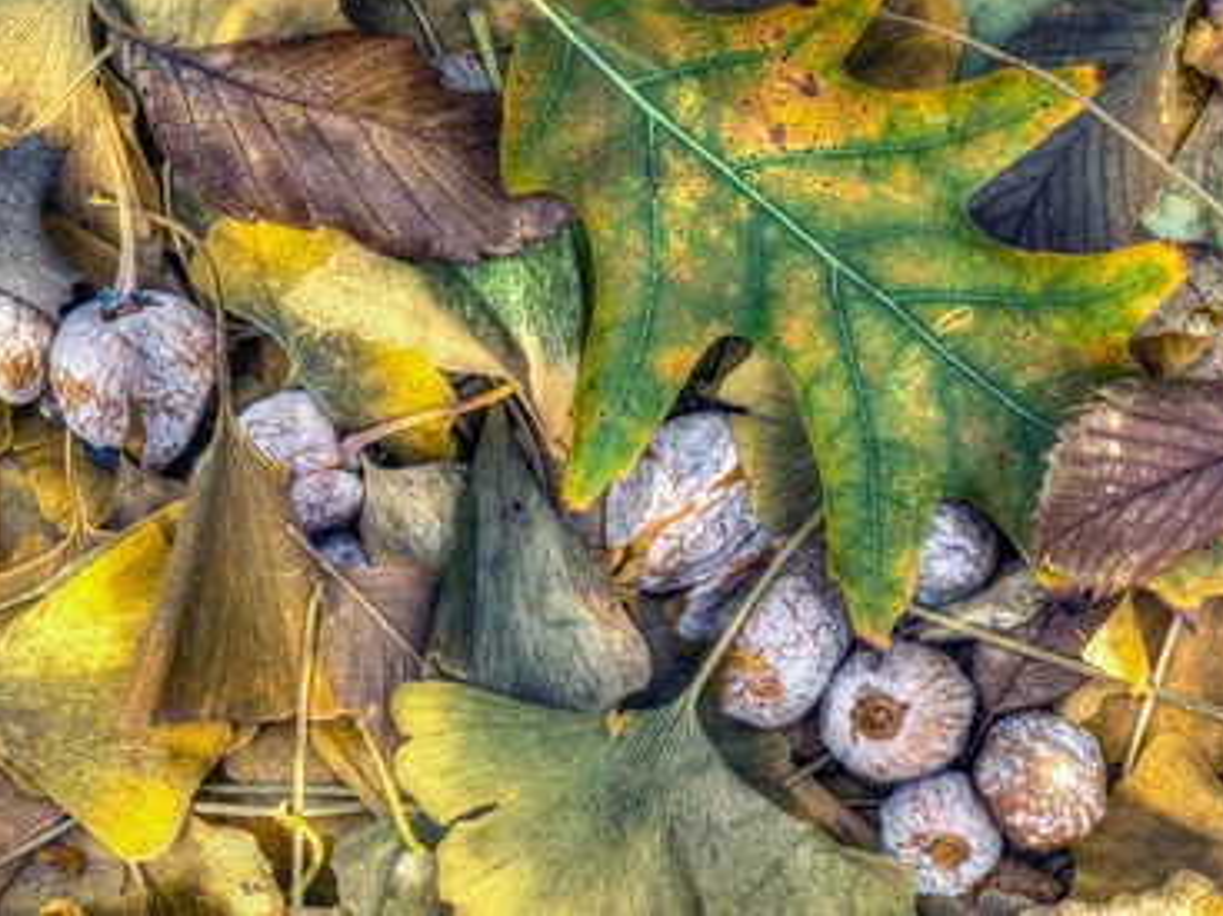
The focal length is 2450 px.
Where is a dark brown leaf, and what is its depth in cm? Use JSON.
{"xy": [341, 144], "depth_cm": 30.2}
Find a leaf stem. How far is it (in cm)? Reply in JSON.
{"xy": [748, 607], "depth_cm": 31.0}
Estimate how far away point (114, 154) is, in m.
0.315
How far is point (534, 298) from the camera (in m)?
0.304
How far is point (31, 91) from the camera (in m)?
0.312
